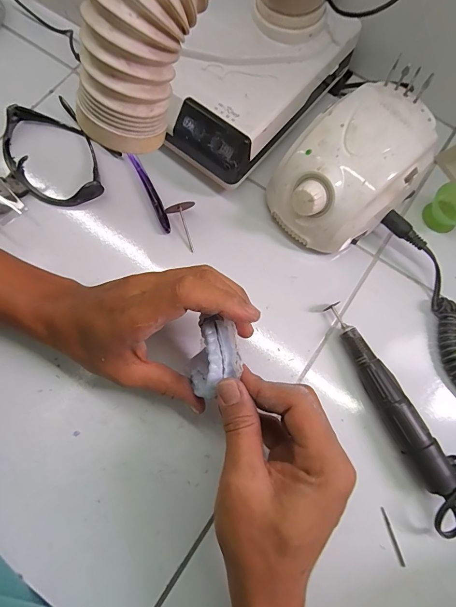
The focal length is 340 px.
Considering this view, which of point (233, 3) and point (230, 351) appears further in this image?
point (233, 3)

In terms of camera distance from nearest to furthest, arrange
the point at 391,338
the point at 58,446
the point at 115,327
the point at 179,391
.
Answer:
1. the point at 115,327
2. the point at 179,391
3. the point at 58,446
4. the point at 391,338

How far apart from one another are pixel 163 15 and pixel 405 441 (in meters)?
0.34

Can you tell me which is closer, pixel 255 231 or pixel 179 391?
pixel 179 391

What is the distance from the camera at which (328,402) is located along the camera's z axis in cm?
30.5

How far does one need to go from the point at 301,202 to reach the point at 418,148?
108 millimetres

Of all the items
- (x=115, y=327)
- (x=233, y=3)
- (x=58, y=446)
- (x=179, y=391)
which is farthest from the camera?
(x=233, y=3)

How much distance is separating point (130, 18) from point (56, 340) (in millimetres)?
214

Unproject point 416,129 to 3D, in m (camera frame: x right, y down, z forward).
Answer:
(0.159, -0.148, 0.288)

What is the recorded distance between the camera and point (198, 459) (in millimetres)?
291

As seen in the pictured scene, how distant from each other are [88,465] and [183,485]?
8.2 centimetres

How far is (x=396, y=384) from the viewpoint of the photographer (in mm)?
289

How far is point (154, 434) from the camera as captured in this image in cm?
29.5

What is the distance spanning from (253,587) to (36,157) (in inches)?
17.12

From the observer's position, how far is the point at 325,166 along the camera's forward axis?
287mm

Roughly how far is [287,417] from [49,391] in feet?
0.71

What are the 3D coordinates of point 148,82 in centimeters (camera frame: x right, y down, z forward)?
(-4.9, -13.6, 21.0)

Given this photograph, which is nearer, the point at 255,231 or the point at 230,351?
the point at 230,351

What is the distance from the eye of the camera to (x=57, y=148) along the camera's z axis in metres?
0.38

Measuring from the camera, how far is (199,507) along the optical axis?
281mm

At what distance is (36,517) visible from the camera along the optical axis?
277 millimetres

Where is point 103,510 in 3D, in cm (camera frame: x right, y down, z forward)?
(-10.2, 16.9, 27.8)

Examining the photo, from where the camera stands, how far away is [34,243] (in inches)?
13.81
